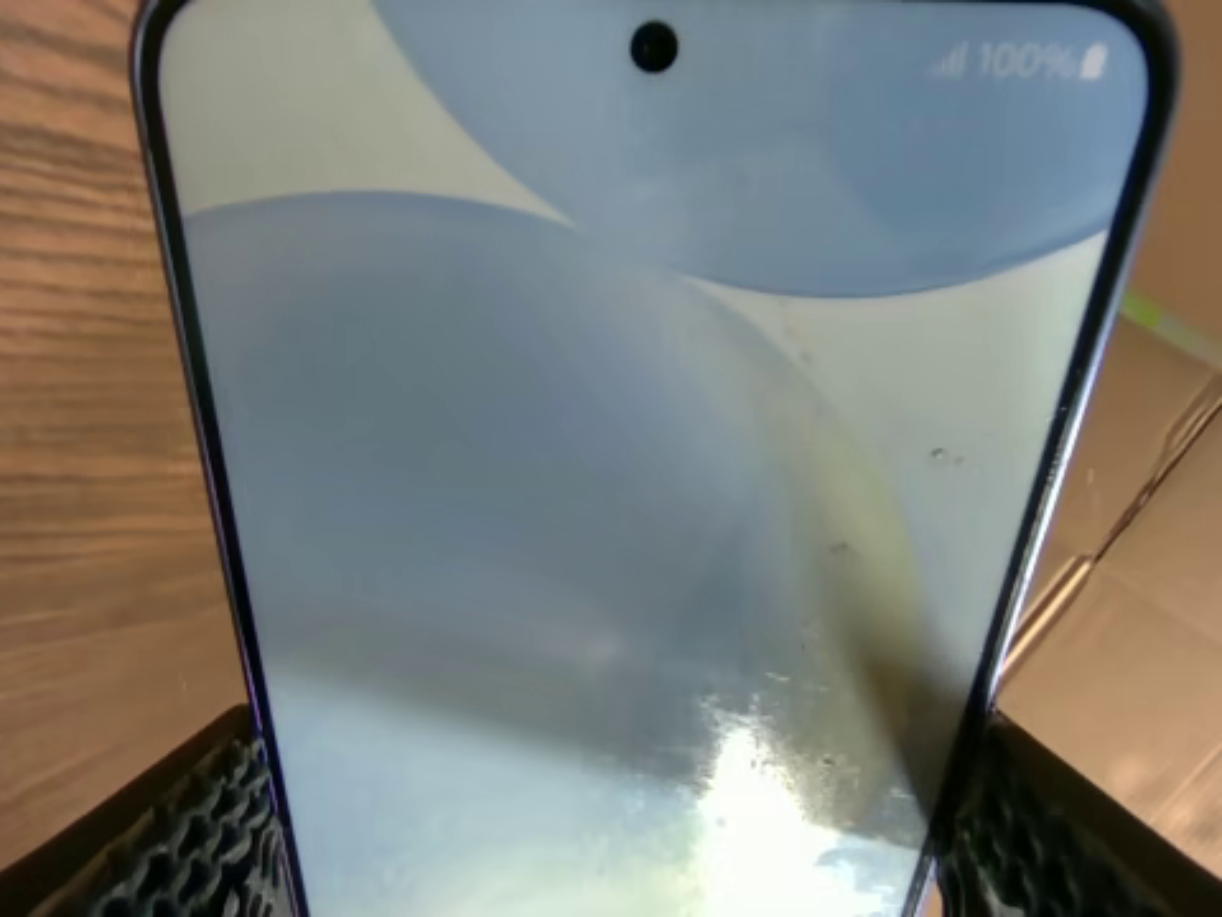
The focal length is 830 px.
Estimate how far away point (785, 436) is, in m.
0.069
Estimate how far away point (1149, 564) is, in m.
0.786
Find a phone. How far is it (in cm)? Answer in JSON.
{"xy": [645, 271], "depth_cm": 6.4}
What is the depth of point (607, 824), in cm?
8.9
